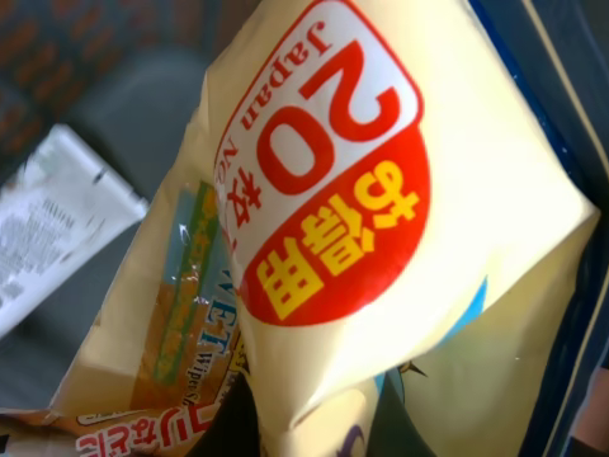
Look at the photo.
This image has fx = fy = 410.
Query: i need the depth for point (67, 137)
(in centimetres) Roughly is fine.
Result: 27
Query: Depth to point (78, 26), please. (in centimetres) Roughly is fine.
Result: 27
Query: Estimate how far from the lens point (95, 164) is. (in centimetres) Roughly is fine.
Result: 28
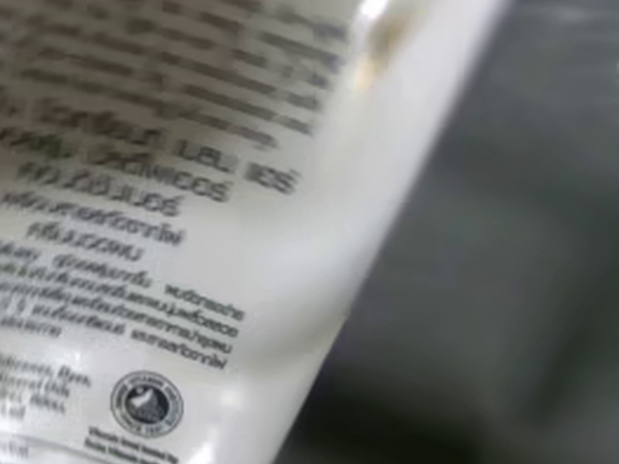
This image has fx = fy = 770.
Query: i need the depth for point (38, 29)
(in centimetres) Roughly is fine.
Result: 7
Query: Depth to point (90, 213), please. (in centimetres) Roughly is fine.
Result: 7
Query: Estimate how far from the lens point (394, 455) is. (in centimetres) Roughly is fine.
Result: 12
